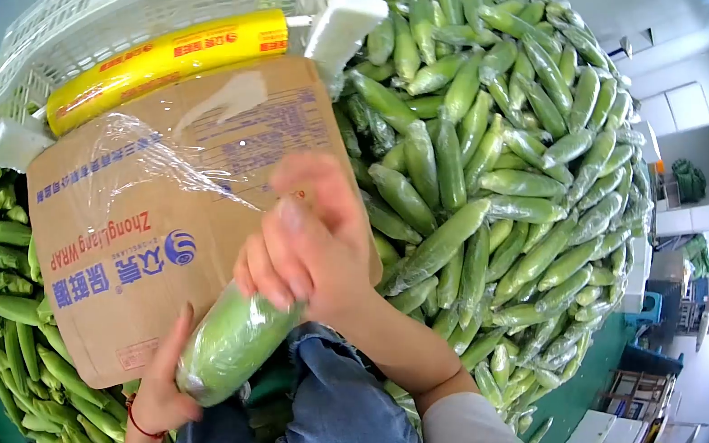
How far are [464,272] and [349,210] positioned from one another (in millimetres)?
536

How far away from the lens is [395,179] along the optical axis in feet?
1.727

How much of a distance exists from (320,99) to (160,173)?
22.8cm

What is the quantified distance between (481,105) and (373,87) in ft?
0.775

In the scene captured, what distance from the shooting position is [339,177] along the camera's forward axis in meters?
0.154

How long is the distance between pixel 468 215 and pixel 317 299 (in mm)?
468

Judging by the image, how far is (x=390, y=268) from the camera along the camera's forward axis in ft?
1.943

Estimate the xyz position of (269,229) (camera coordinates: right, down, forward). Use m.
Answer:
(-0.048, 0.004, 0.150)

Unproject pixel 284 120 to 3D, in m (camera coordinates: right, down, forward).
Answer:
(-0.089, -0.129, 0.331)

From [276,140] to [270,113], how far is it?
0.121 feet

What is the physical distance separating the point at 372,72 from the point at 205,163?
0.427 meters

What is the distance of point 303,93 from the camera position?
13.43 inches

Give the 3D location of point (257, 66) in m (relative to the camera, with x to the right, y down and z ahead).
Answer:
(-0.129, -0.205, 0.314)

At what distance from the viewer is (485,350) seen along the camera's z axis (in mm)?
635

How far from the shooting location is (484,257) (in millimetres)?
597

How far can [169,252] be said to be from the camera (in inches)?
10.59

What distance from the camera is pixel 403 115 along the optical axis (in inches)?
22.13

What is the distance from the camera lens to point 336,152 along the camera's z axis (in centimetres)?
35.4
